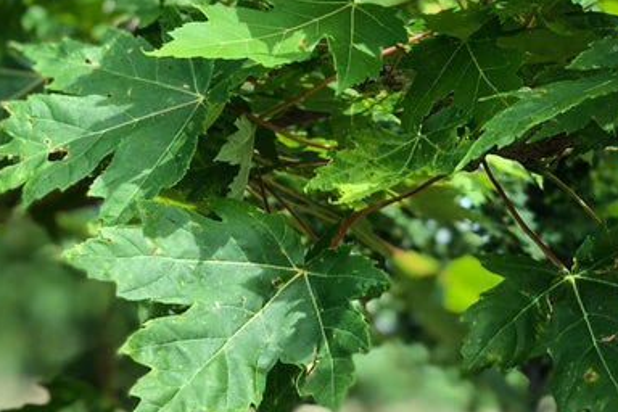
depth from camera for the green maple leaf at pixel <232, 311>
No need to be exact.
65 cm.
